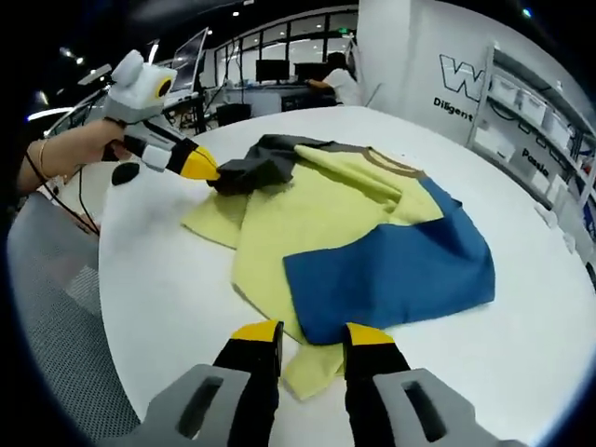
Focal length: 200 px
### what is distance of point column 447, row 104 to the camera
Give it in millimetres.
about 1526mm

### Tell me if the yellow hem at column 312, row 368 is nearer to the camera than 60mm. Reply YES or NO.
NO

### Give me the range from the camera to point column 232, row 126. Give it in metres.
about 0.504m

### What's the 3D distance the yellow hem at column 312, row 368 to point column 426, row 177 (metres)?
about 0.355m

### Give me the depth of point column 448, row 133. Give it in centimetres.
about 172.3cm

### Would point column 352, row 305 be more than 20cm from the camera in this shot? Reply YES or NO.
NO

